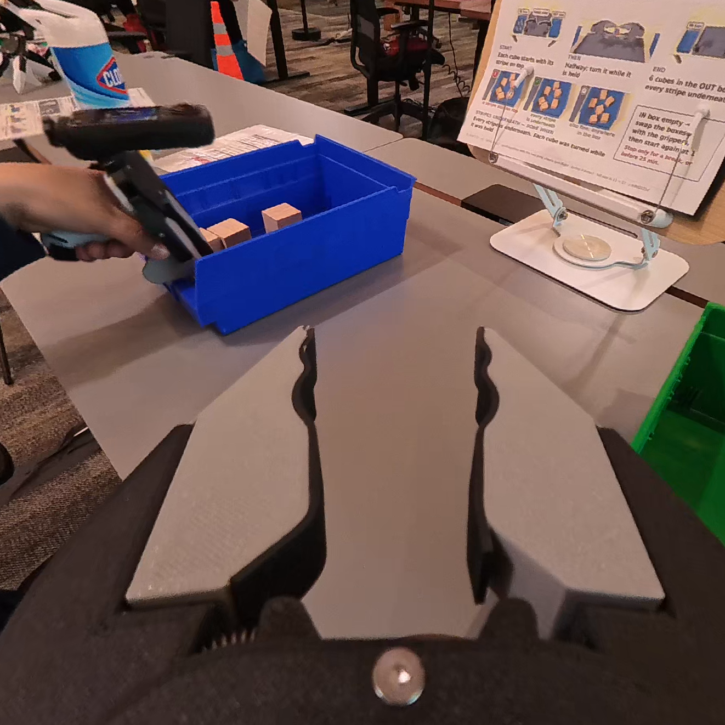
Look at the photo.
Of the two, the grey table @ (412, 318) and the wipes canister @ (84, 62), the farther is the wipes canister.
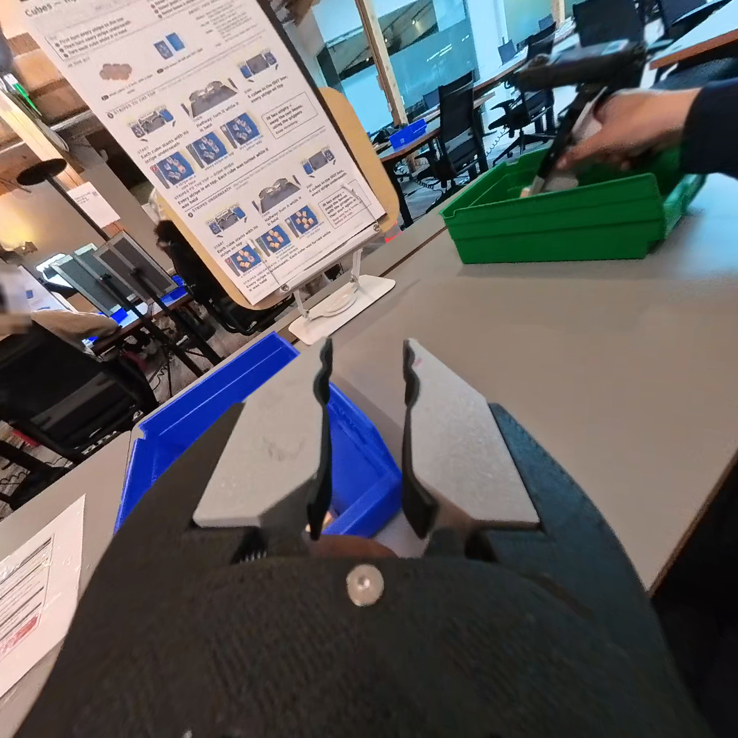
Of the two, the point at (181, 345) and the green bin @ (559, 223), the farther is the point at (181, 345).
